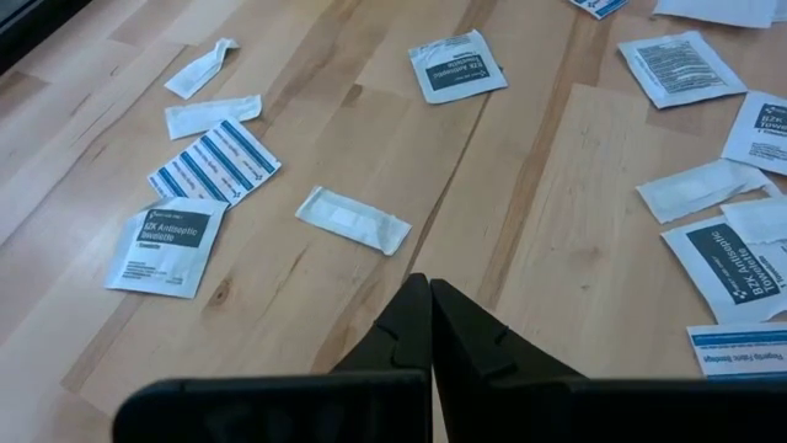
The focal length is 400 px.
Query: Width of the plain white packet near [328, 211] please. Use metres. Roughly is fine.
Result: 0.02 m
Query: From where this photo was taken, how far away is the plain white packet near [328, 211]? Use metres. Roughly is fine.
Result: 0.21 m
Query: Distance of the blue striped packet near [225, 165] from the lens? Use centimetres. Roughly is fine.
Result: 24 cm
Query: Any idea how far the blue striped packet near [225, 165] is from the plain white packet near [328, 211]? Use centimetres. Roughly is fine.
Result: 7 cm
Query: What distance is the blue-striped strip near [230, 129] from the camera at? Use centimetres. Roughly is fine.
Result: 25 cm
